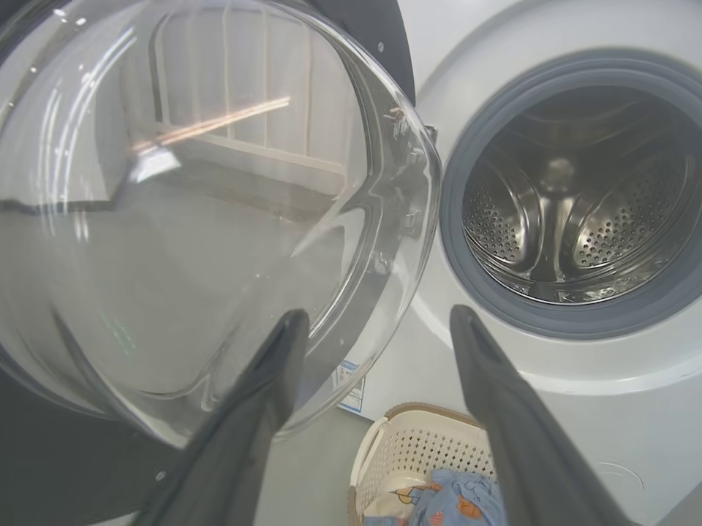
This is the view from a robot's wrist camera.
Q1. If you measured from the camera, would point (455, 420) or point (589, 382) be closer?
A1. point (589, 382)

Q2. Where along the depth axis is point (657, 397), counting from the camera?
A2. 400mm

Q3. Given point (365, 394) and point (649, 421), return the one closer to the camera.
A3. point (649, 421)

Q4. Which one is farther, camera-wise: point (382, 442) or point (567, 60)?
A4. point (382, 442)

